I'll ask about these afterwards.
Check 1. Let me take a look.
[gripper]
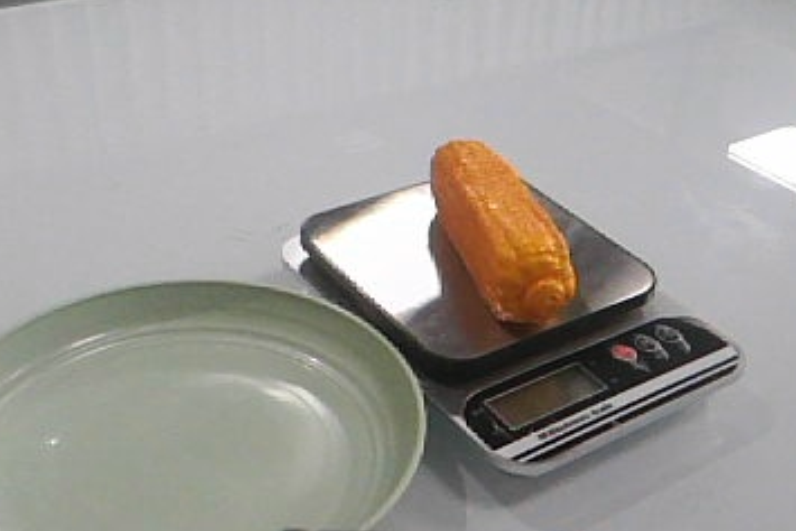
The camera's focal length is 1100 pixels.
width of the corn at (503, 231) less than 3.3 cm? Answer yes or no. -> no
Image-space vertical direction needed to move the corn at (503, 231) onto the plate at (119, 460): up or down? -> down
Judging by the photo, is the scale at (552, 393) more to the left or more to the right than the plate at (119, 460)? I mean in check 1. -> right
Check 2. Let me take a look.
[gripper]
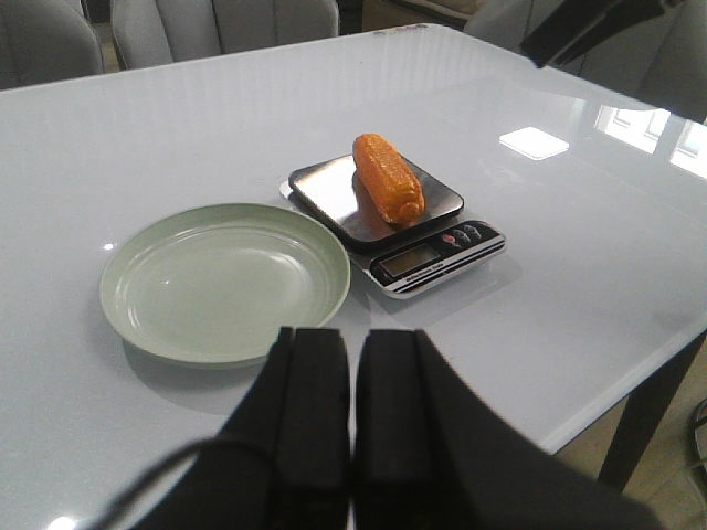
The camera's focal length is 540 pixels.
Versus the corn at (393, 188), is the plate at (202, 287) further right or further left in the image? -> left
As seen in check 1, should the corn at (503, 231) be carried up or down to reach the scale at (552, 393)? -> down
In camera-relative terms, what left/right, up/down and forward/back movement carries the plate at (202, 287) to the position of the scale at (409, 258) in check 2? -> right 17.6 cm / up 2.3 cm / forward 1.9 cm
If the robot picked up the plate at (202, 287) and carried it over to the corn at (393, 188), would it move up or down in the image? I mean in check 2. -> up
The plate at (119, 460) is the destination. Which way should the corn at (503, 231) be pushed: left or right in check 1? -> left
